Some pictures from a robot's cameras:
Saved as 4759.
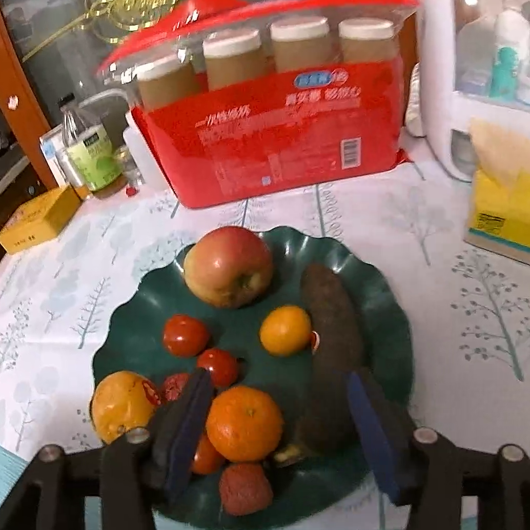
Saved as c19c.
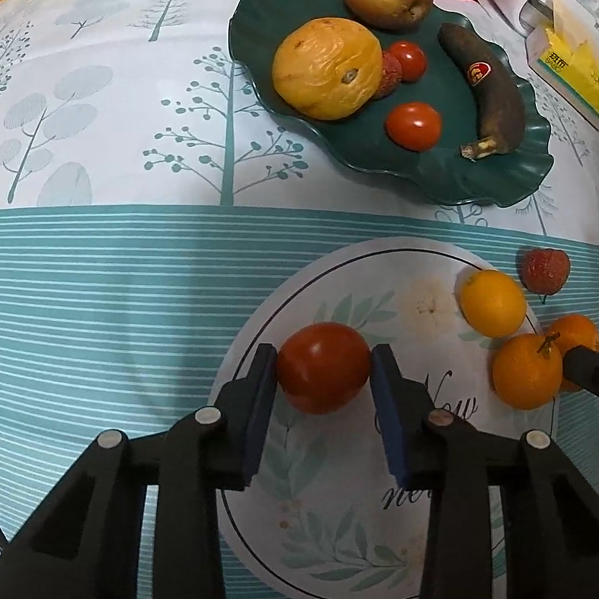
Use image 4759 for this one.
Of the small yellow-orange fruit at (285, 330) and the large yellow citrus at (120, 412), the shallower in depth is the large yellow citrus.
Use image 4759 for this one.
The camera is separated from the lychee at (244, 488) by 0.143 m.
